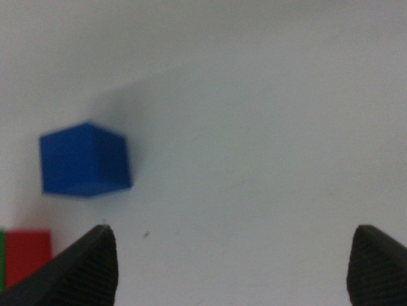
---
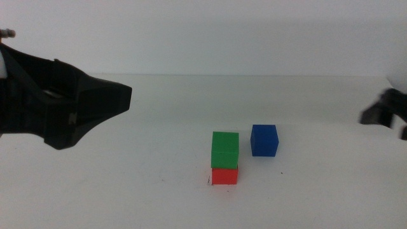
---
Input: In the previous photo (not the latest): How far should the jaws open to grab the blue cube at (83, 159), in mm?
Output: 70
